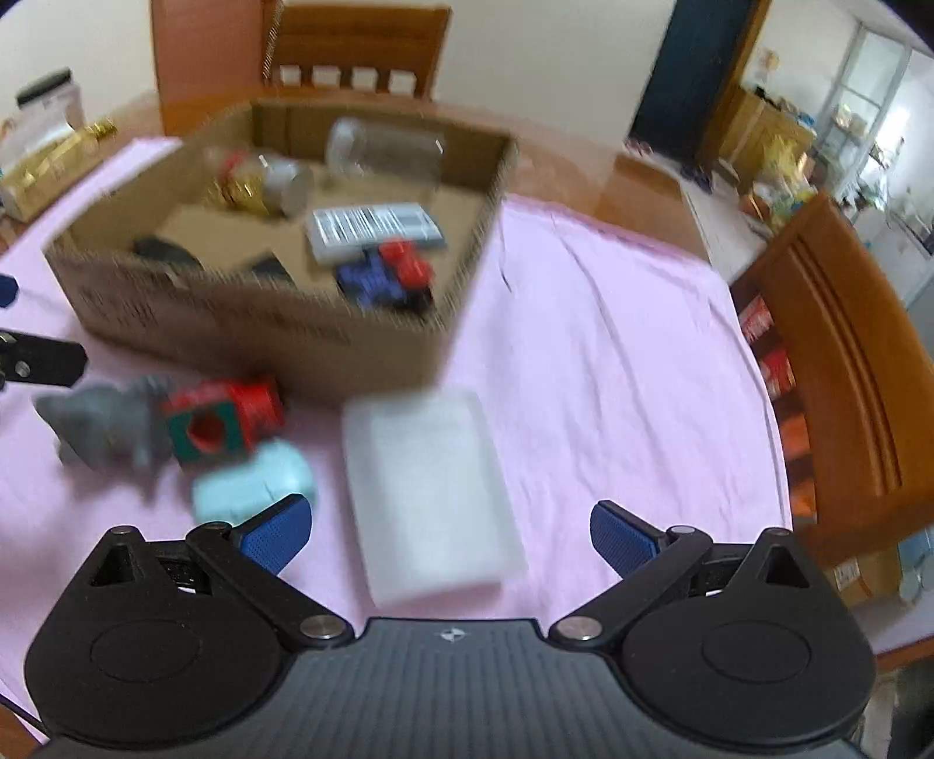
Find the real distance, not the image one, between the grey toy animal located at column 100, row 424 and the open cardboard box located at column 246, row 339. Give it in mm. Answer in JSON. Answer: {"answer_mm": 84}
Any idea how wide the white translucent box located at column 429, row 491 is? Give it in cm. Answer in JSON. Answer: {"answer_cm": 6.3}
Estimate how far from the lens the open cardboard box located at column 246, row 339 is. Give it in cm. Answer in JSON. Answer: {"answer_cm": 18.3}
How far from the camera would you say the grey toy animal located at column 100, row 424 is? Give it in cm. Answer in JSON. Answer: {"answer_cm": 15.1}
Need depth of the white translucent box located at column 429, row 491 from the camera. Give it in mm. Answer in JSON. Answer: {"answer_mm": 166}
